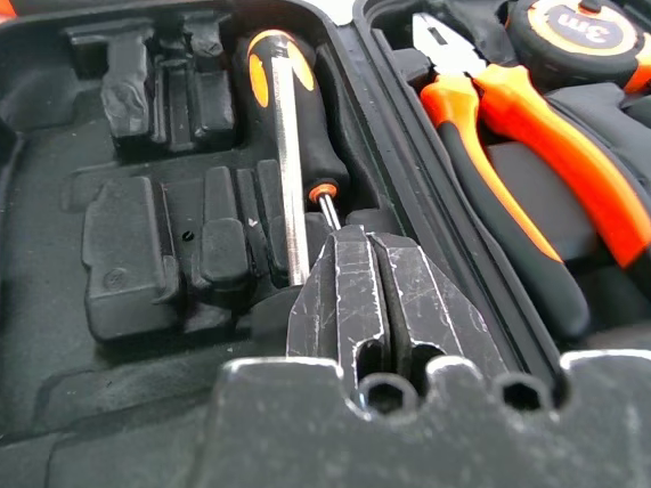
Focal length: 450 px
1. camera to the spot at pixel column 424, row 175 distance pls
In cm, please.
About 13.7 centimetres.
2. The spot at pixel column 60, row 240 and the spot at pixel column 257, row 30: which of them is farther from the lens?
The spot at pixel column 257, row 30.
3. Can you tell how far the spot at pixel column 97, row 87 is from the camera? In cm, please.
About 18.0 centimetres.
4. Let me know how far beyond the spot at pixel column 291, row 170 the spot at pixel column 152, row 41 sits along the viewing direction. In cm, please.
About 4.2 centimetres.
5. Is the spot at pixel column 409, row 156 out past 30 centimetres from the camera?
Nope.
